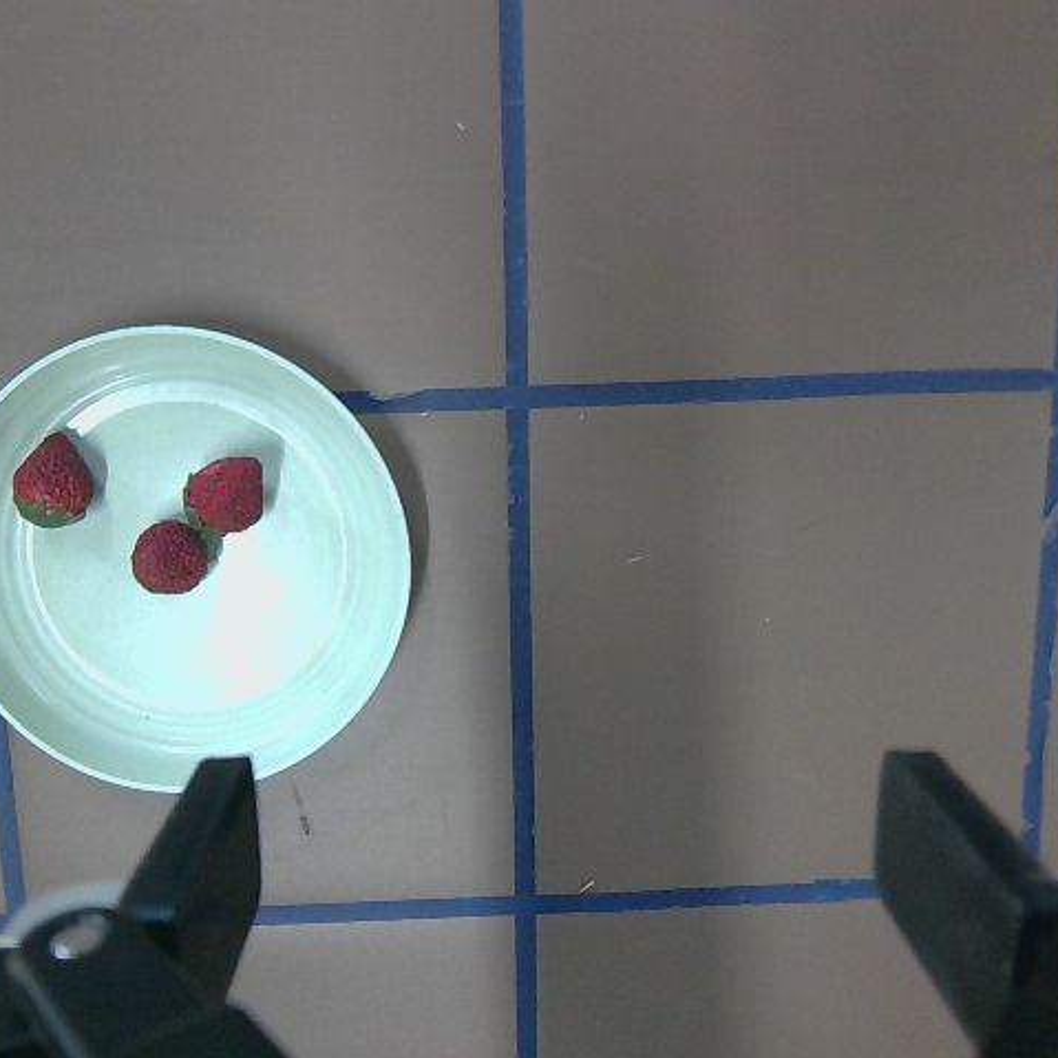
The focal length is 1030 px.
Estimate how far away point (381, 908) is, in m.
0.488
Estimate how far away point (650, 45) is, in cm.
42.7
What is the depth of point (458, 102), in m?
0.429
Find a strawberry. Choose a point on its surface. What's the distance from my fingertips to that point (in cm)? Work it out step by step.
Where the fingertips would meet: pixel (565, 777), depth ~ 15.9 cm
Strawberry: pixel (54, 484), depth ~ 42.3 cm
Forward = object depth - fingertip depth = 42.3 - 15.9 = 26.4 cm
Right of the fingertips ~ -19.0 cm
Down from the fingertips ~ -5.6 cm
Distance = sqrt(forward**2 + right**2 + down**2) = sqrt(26.4**2 + (-19.0)**2 + (-5.6)**2) = 33.0 cm
